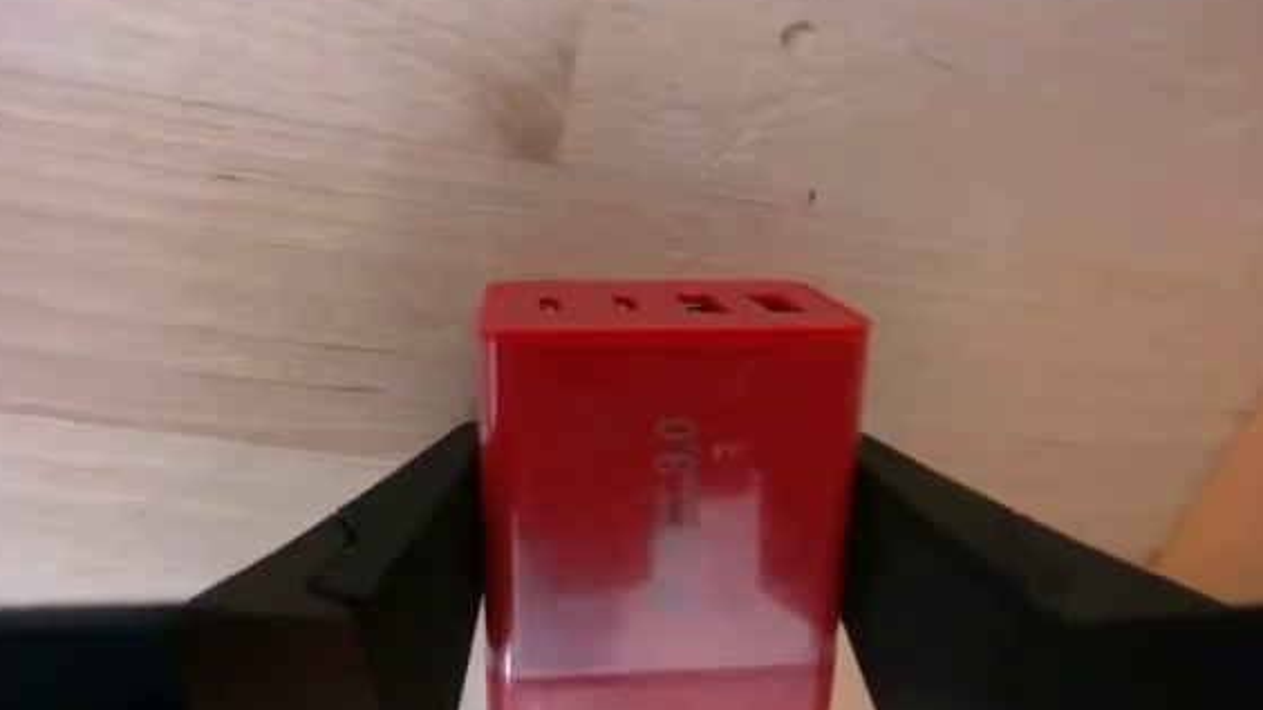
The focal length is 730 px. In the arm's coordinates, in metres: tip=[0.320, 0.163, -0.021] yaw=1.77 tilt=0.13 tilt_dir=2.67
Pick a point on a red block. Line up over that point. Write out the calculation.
Red block: at (675, 500)
Spot straight below the gripper: (660, 451)
Gap right in the image ≈ -0.003 m
Gap up in the image ≈ 0.006 m, ignoring height (the point only appears below the landing spot because of the viewpoint)
Image right, in the arm's axes = (cos(yaw), sin(yaw)) = (cos(1.77), sin(1.77)) = (-0.198, 0.980)
Image up, in the arm's axes = (-sin(yaw), cos(yaw)) = (-0.980, -0.198)
Move = gap right × image right + gap up × image up = -0.003 × (-0.198, 0.980) + 0.006 × (-0.980, -0.198) = (-0.005, -0.004) m
Goal = tip + move = (0.320, 0.163) + (-0.005, -0.004) = (0.315, 0.159) m
Distance to move = √((-0.005)² + (-0.004)²) = 0.006 m
Already lined up (within 0.02 m)? 0.006 < 0.02, so yes
